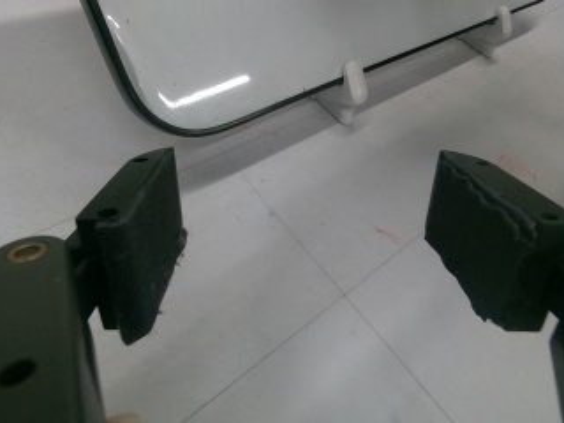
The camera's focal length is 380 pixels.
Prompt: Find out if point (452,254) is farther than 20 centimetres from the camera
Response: no

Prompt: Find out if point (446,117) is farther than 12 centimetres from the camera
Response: yes

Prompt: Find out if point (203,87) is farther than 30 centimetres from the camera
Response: no

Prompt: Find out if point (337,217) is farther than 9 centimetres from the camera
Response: yes

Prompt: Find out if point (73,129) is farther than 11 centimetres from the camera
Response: yes

